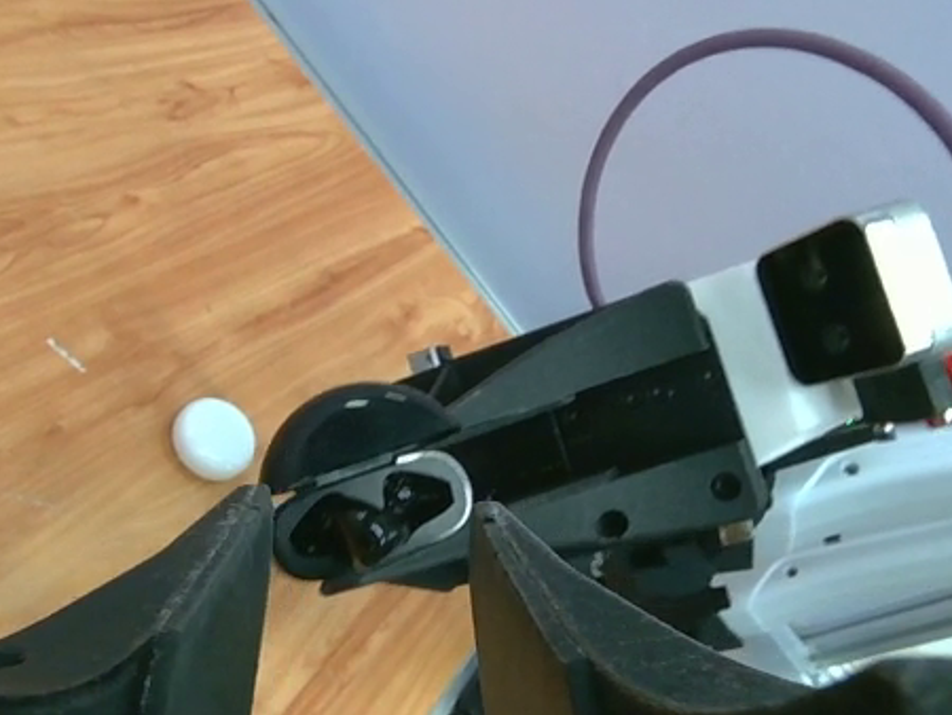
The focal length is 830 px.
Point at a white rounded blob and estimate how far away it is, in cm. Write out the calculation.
Pixel: (216, 441)
Edge pixels: (214, 398), (214, 481)
Span in the image = 481 − 398 = 83 px
True span ≈ 4.8 cm
Depth = focal length × true span ÷ span in the image = 830 × 4.8 ÷ 83 = 48.0 cm
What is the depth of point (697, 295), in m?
0.25
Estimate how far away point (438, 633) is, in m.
0.53
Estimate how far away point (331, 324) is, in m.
0.60
